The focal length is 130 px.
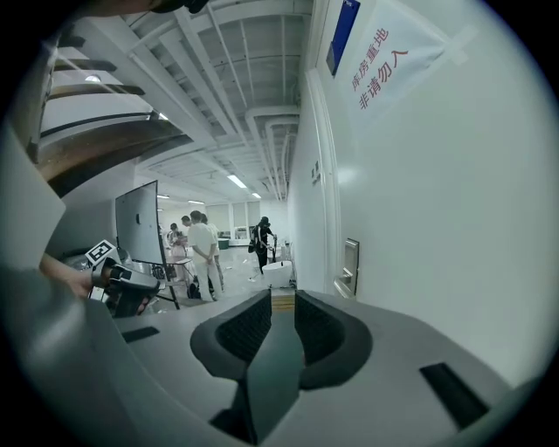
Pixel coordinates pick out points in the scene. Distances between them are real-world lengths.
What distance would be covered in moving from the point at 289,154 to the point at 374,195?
2236 mm

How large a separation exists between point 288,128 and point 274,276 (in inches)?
103.76

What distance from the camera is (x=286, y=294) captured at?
94.25 inches

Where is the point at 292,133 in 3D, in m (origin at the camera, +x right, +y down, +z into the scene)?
(0.118, -1.045, 1.355)

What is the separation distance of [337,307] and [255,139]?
1.826m

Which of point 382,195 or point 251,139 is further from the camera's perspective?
point 251,139

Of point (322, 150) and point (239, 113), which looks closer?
point (322, 150)

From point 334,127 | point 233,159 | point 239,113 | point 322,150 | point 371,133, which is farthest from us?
point 233,159

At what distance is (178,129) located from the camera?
112.2cm

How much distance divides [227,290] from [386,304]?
10.098ft

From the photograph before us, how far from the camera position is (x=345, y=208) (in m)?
0.423

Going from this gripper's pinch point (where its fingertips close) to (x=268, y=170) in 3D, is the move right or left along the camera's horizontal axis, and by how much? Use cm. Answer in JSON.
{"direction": "left", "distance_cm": 27.0}

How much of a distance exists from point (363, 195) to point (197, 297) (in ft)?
9.105

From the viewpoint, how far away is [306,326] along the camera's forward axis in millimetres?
82

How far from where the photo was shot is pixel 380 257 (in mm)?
250

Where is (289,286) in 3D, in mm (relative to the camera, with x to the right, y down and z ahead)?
(168, 1425, 2758)

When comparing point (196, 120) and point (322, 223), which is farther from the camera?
point (196, 120)

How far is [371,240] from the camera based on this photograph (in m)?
0.286

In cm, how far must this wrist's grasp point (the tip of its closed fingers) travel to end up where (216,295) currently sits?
276.5

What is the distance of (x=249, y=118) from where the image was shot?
1071mm

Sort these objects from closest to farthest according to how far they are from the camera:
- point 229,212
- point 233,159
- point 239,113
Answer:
point 239,113, point 233,159, point 229,212

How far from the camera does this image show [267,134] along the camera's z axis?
1.382 meters

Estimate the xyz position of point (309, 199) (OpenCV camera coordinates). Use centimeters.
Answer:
(21.5, -18.2, 100.1)

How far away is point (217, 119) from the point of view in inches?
42.66

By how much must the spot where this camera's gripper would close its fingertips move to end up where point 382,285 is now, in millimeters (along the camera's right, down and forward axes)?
(231, 86, 130)

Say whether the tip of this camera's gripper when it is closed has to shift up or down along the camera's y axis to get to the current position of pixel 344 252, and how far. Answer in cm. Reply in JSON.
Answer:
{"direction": "down", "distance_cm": 5.5}

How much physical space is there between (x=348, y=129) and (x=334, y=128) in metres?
0.132
